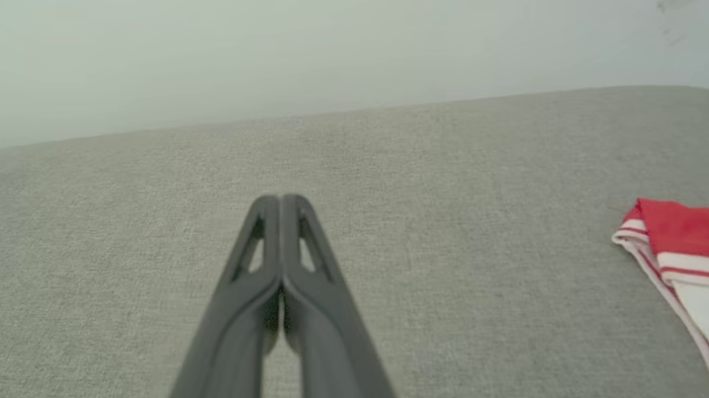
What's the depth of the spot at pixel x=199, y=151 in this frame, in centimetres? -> ~44.5 centimetres
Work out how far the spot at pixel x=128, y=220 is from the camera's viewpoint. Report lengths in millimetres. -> ~354 millimetres
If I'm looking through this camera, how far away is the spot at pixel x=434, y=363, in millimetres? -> ~249 millimetres
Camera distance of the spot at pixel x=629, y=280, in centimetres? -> ~28.6 centimetres
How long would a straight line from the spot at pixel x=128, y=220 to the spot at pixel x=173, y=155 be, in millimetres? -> ~108 millimetres
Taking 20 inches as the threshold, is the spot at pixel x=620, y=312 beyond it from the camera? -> no
